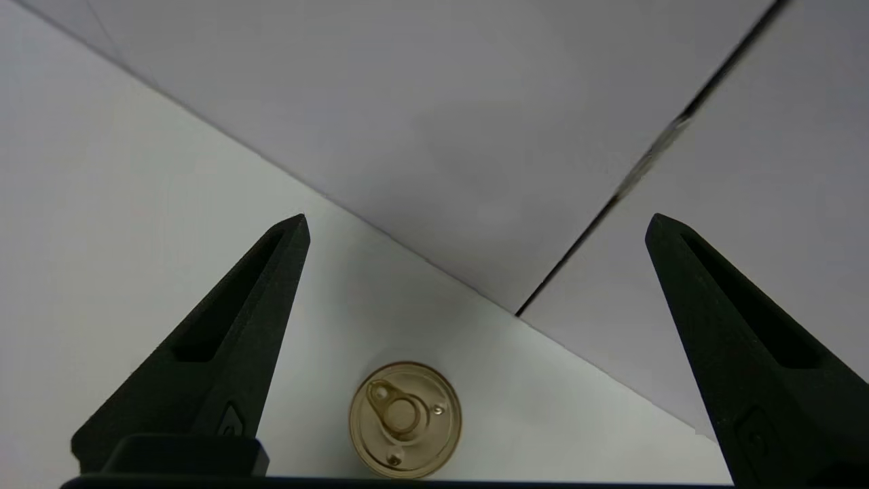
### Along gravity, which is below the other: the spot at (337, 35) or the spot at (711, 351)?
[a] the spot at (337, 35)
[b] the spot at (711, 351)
[a]

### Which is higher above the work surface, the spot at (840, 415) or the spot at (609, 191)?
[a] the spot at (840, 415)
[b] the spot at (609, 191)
[a]

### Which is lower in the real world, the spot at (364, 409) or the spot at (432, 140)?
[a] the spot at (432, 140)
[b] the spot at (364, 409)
[b]

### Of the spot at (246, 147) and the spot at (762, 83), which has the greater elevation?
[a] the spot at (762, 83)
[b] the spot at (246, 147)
[a]

